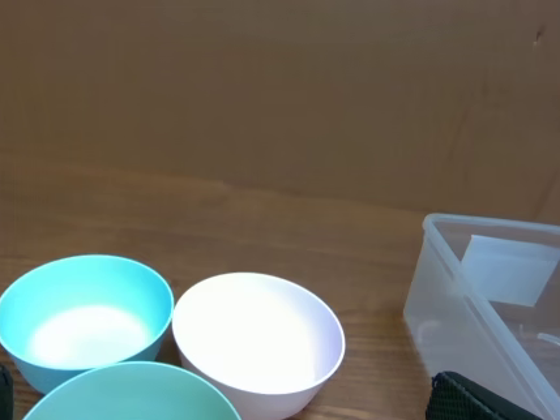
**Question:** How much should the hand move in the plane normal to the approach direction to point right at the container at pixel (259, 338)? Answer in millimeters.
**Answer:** Shift 28 millimeters right and 152 millimeters down.

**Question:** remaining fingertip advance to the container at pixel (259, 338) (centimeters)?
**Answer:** Close to 20.0 centimeters.

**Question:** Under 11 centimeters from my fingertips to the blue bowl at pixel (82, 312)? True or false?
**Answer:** false

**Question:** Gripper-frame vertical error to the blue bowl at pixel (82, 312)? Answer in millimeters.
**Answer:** Move the gripper 137 millimeters down.

